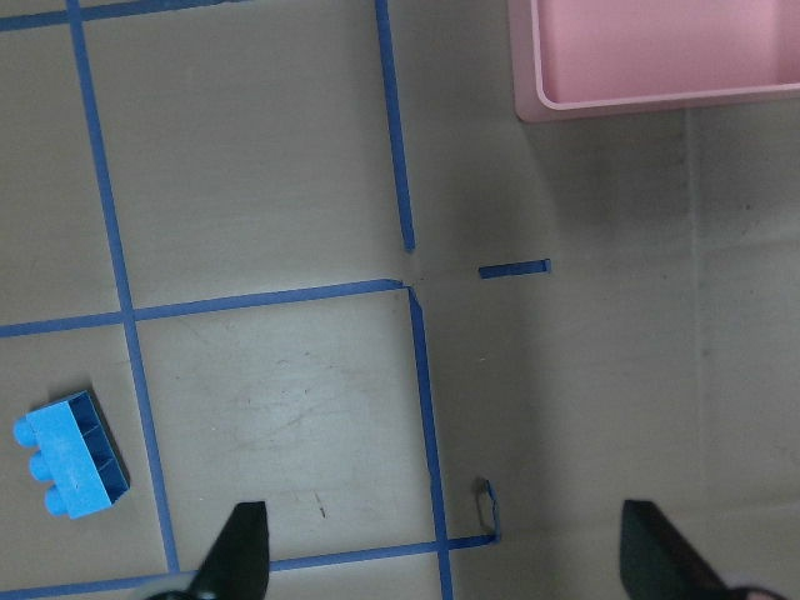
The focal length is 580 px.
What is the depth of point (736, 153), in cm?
47.8
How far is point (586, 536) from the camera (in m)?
0.520
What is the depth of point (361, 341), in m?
0.493
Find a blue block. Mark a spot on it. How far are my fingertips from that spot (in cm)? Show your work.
Where the fingertips would meet: at (448, 510), depth ≈ 16.0 cm
Blue block: at (76, 459), depth ≈ 47.0 cm
Forward = object depth - fingertip depth = 47.0 - 16.0 = 31.0 cm
Right of the fingertips ≈ -27.7 cm
Down from the fingertips ≈ 7.0 cm
Distance = sqrt(forward^2 + right^2 + down^2) = sqrt(31.0^2 + (-27.7)^2 + 7.0^2) = 42.2 cm
